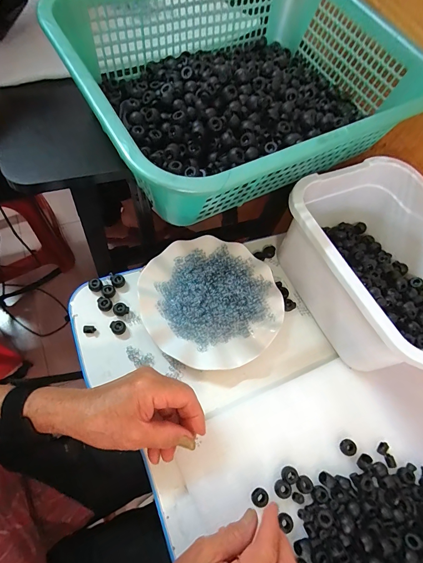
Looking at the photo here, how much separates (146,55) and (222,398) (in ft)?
1.497

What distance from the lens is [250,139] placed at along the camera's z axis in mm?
350

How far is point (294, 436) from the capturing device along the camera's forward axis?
357 mm

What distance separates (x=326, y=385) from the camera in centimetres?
39.3

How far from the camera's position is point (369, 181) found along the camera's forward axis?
440 mm

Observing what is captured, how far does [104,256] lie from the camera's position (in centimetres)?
59.3

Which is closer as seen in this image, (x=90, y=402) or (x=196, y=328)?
(x=90, y=402)

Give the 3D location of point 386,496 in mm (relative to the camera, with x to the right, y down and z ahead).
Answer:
(193, 240, 336)

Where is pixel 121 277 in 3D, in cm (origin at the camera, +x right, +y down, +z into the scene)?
(-12.1, -0.4, 40.8)

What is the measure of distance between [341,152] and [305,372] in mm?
276

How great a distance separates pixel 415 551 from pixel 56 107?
0.655m

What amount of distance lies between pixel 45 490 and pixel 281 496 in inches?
11.78

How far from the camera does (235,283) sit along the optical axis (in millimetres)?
402

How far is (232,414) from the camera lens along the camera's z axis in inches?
13.94

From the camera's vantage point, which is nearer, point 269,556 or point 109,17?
point 269,556

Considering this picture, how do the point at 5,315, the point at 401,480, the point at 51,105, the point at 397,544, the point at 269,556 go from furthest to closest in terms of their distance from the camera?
1. the point at 5,315
2. the point at 51,105
3. the point at 401,480
4. the point at 397,544
5. the point at 269,556

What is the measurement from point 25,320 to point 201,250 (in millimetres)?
866

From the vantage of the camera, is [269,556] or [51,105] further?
[51,105]

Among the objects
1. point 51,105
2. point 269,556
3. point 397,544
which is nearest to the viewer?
point 269,556

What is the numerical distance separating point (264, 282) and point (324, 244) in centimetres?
11.0

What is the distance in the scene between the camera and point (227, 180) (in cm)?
25.9

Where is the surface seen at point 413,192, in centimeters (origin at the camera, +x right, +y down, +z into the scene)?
(25.9, -11.2, 42.7)

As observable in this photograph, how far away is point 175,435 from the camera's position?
284 mm
